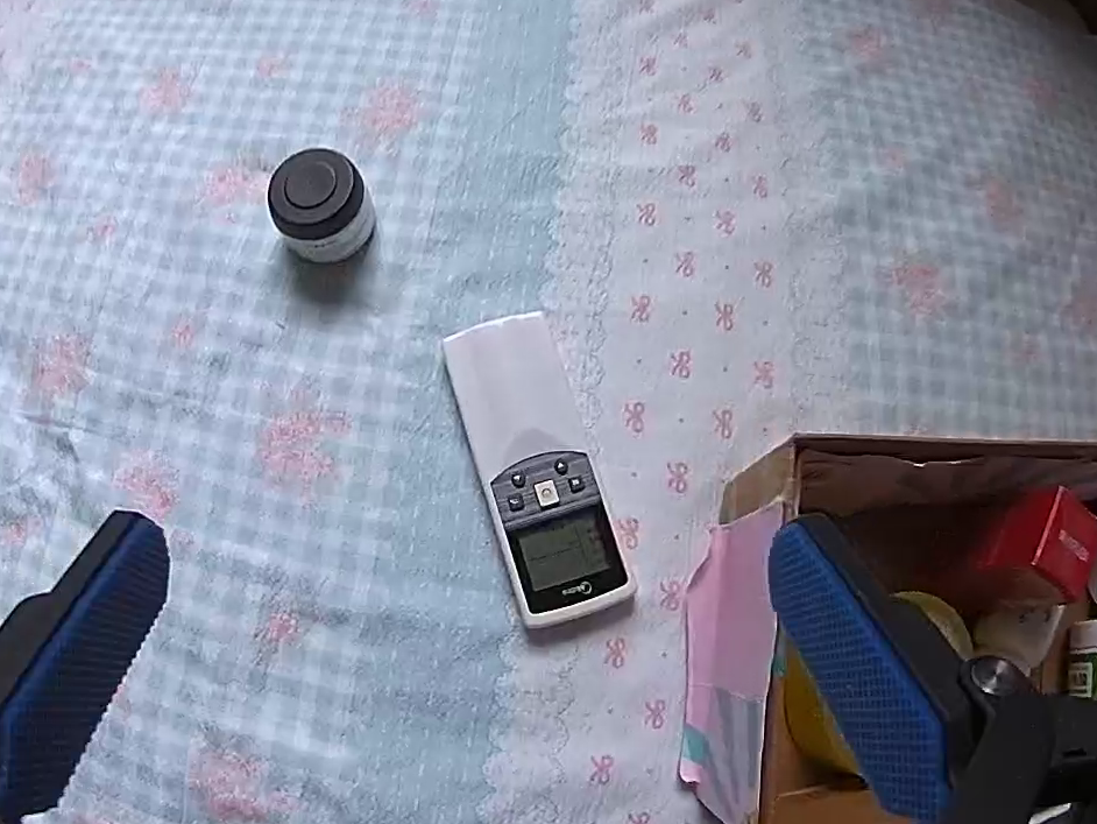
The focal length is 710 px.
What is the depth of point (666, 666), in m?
0.311
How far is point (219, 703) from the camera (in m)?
0.299
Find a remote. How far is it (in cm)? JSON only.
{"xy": [540, 485], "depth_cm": 33.9}
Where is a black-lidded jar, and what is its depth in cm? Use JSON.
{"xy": [320, 208], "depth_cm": 36.1}
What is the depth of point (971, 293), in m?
0.373
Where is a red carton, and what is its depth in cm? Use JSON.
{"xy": [1045, 542], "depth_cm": 22.9}
